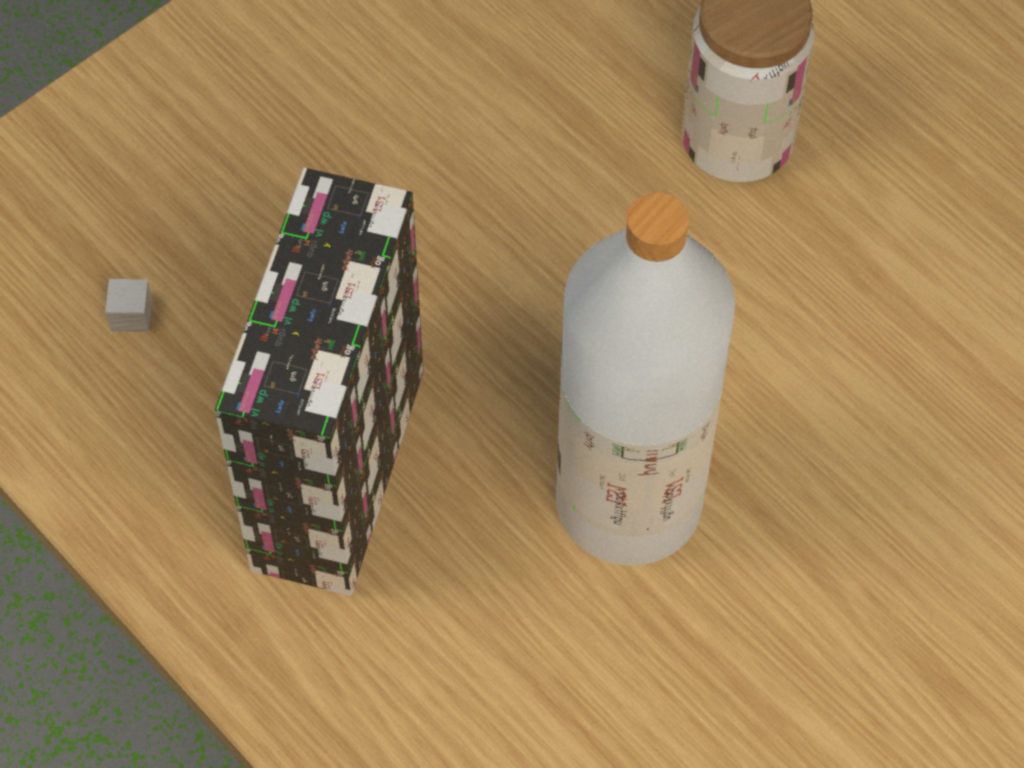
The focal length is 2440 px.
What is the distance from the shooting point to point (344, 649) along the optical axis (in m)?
1.415

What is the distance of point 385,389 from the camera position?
54.41 inches

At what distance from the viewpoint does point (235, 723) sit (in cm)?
139.3

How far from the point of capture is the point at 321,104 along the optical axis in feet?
5.242

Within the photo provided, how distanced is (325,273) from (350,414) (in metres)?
0.076

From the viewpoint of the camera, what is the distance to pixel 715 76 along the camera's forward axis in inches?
58.14

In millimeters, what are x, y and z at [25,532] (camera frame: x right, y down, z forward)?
(-481, 147, 2419)

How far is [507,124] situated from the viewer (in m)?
1.591

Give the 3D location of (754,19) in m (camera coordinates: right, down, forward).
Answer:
(0.145, -0.218, 1.461)

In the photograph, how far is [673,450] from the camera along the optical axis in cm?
131.7

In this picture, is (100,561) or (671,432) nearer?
(671,432)

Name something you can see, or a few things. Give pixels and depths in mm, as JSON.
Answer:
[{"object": "box", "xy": [324, 380], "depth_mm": 1266}, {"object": "jar", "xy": [746, 85], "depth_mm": 1471}]

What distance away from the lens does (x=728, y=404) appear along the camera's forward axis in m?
1.492

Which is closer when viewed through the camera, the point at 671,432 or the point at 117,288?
the point at 671,432

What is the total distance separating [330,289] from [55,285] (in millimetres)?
305

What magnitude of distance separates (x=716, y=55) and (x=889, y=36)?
206 mm

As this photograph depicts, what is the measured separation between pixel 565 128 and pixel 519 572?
1.040 feet

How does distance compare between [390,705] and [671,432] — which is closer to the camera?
[671,432]
